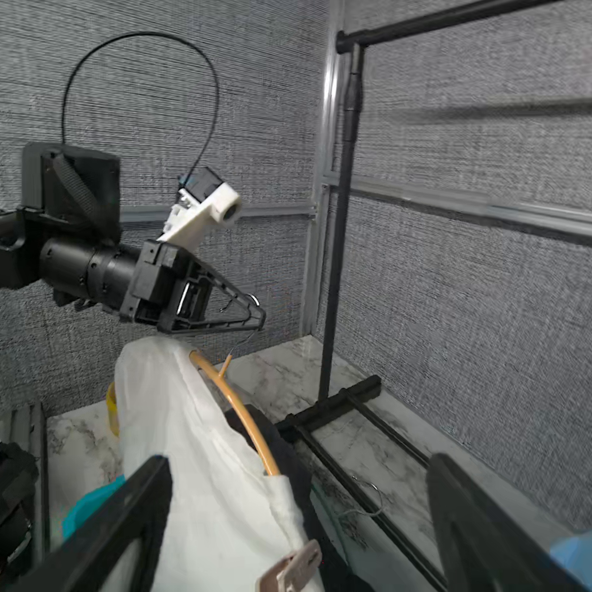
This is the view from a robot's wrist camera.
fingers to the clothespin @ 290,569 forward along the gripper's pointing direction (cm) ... 4.3
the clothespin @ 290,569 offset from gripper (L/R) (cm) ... 0.7 to the left
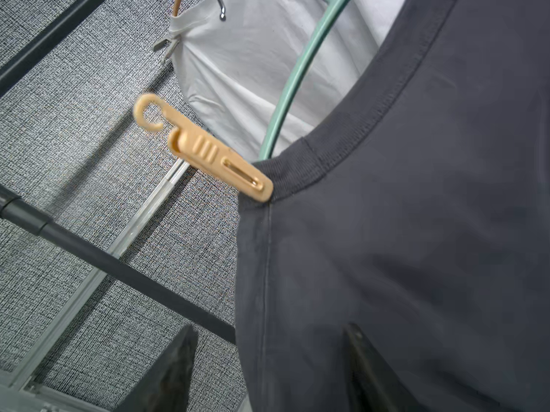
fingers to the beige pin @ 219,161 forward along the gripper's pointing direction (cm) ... 2.8
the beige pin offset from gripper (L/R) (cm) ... 1.7 to the left
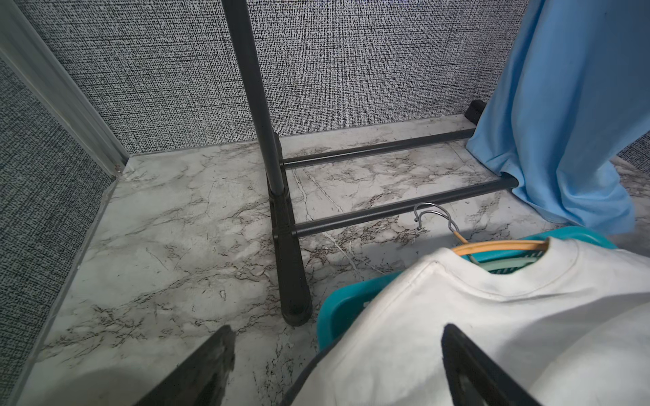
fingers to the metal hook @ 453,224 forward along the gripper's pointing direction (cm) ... 27.2
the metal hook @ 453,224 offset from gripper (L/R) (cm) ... 20.8 to the right
